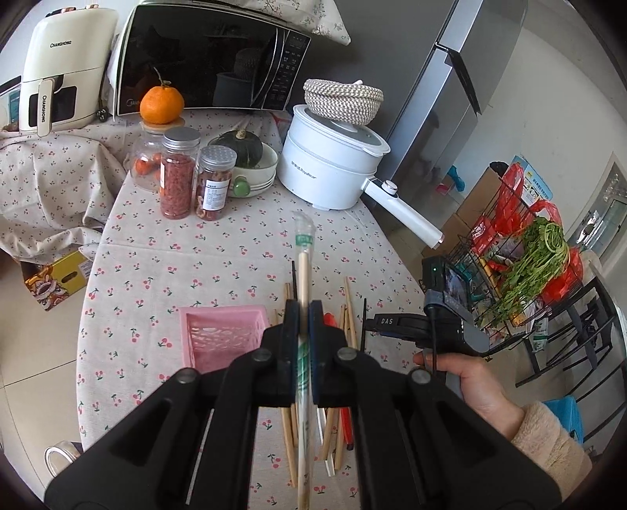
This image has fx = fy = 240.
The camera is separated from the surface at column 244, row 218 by 43.3 cm.
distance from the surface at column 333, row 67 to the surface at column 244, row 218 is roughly 60.7 cm
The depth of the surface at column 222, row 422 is 4.5 cm.
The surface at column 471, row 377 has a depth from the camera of 17.0 cm.
